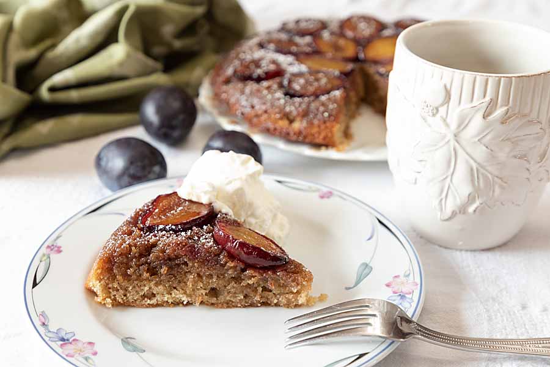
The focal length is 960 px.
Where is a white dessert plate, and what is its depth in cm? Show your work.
Pixel: (355, 149)
Edge pixels: (201, 105), (385, 145)
Size in pixels = sqrt((385 - 201)^2 + (145 - 105)^2) = 188 px
Real size: about 13.3 cm
Distance from the camera = focal length * real size / size in pixels = 960 * 13.3 / 188 = 67.9 cm
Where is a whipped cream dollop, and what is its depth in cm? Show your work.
Pixel: (236, 192)
Edge pixels: (194, 163), (288, 230)
Size in pixels = sqrt((288 - 194)^2 + (230 - 163)^2) = 115 px
Real size: about 6.6 cm
Distance from the camera = focal length * real size / size in pixels = 960 * 6.6 / 115 = 55.1 cm
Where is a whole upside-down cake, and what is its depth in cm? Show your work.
Pixel: (309, 76)
Edge pixels: (216, 101), (419, 21)
Size in pixels = sqrt((419 - 216)^2 + (101 - 21)^2) = 218 px
Real size: about 16.4 cm
Distance from the camera = focal length * real size / size in pixels = 960 * 16.4 / 218 = 72.2 cm
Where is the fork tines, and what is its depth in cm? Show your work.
Pixel: (330, 323)
Edge pixels: (285, 341), (375, 314)
Size in pixels = sqrt((375 - 285)^2 + (341 - 314)^2) = 94 px
Real size: about 4.7 cm
Distance from the camera = focal length * real size / size in pixels = 960 * 4.7 / 94 = 48.0 cm
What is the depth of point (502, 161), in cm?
51.8
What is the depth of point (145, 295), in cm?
51.6
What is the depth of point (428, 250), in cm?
56.4
